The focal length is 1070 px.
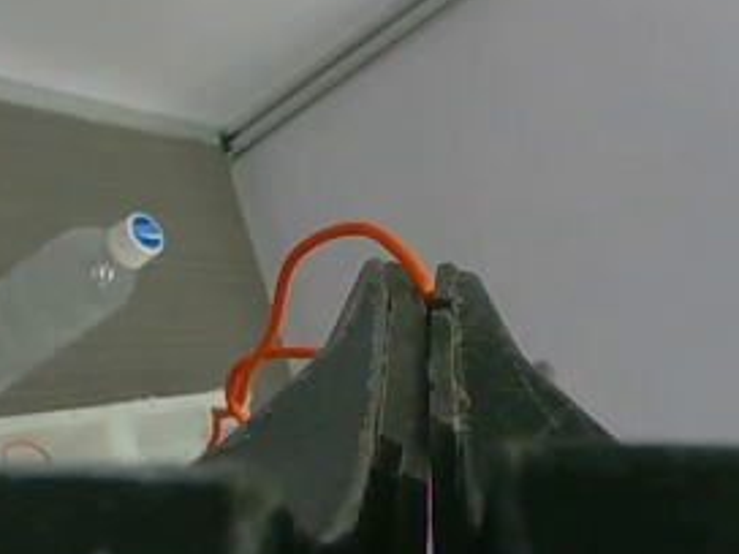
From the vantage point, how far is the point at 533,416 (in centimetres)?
9.2

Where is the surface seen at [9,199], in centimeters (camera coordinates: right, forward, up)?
(-30.0, 91.4, 6.7)

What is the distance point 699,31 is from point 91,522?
0.94 m

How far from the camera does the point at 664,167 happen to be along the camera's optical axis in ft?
3.00

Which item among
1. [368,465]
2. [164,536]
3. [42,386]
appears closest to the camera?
[164,536]

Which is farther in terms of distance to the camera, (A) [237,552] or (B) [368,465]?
(B) [368,465]

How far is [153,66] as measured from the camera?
1.04m

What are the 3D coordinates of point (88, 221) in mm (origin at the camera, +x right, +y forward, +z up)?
(-249, 972, 51)

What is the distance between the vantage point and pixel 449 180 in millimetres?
1047

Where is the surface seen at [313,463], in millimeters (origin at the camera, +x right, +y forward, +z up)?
(-4, 82, -14)

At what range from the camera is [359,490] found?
0.07 meters

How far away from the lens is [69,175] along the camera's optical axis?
3.215 ft

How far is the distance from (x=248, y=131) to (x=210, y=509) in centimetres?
117.6

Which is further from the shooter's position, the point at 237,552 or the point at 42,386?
the point at 42,386

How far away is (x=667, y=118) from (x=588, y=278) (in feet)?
0.52

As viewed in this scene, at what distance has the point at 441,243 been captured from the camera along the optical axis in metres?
1.05

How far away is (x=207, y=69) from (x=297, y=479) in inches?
40.71

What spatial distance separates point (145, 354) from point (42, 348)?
0.21m

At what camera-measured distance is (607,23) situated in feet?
3.12

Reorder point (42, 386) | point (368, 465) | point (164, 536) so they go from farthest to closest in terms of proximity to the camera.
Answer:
point (42, 386) → point (368, 465) → point (164, 536)

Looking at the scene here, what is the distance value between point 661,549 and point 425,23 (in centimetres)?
107.4

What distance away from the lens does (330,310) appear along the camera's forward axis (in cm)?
112.4
